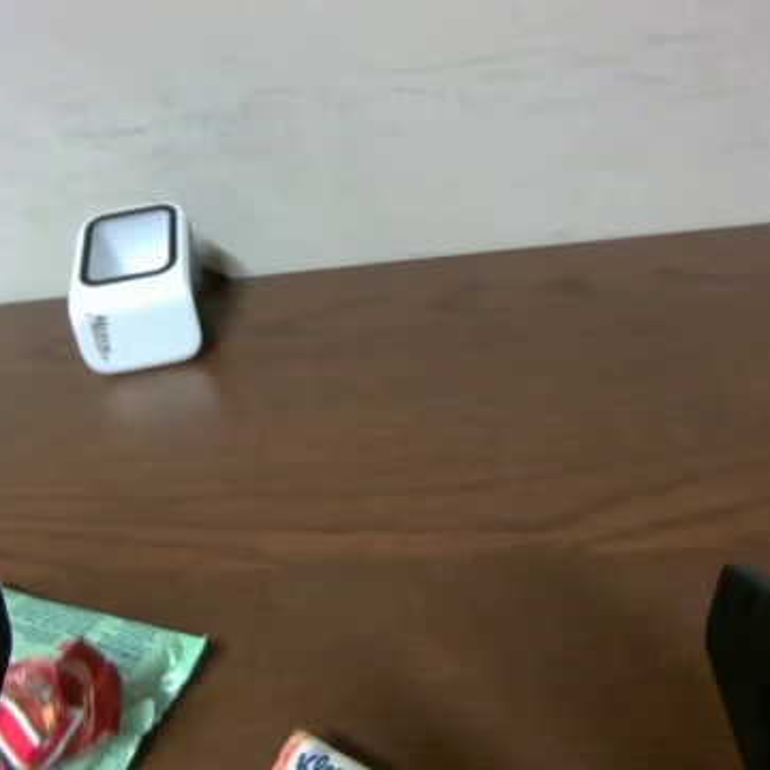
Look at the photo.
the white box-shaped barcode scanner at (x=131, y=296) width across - 9 centimetres
